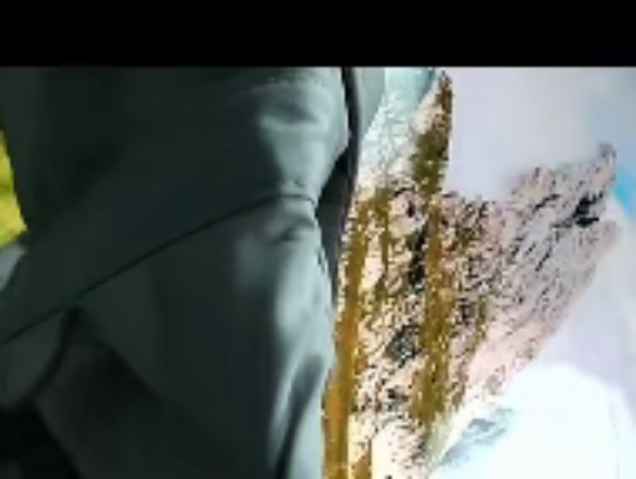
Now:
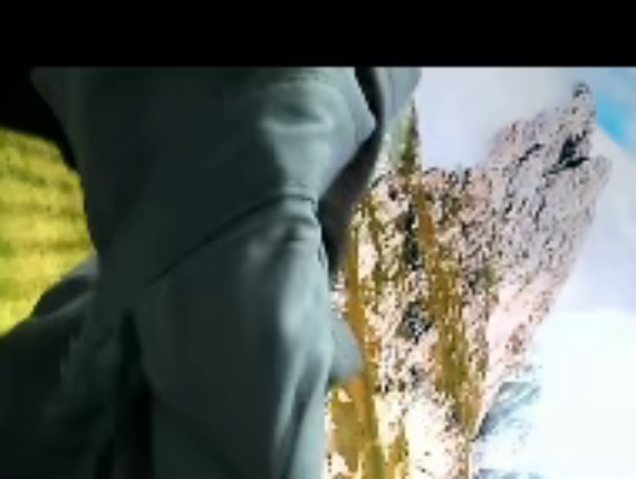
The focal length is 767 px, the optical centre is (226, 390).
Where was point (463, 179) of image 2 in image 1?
[479, 211]
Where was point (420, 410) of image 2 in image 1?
[390, 434]
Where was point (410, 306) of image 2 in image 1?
[403, 328]
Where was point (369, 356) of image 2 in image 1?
[353, 373]
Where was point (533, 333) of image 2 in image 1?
[513, 378]
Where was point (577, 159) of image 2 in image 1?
[589, 218]
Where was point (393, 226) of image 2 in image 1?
[404, 242]
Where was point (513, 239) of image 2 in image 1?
[514, 282]
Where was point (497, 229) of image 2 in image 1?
[500, 268]
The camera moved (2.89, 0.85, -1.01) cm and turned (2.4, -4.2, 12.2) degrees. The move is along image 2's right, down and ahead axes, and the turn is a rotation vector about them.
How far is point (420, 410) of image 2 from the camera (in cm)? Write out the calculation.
Match in image 1: (390, 434)
Lens distortion: small
Without the rotation = (390, 434) rotated by (-2.4, 4.2, -12.2) degrees = (459, 425)
Parallax in x = 459 − 420 = 39 px
Pixels from centre = 459 − 226 = 233 px
Depth = (focal length × move right − pixels from centre × move ahead) / parallax = (767 × 2.89 − 233 × (-1.01)) / 39 = (2216.63 − (-235.33)) / 39 = 2451.96 / 39 = 62.9 cm
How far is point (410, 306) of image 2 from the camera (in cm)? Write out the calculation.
Match in image 1: (403, 328)
Lens distortion: small
Without the rotation = (403, 328) rotated by (-2.4, 4.2, -12.2) degrees = (448, 317)
Parallax in x = 448 − 410 = 38 px
Pixels from centre = 448 − 226 = 222 px
Depth = (focal length × move right − pixels from centre × move ahead) / parallax = (767 × 2.89 − 222 × (-1.01)) / 38 = (2216.63 − (-224.22)) / 38 = 2440.85 / 38 = 64.2 cm
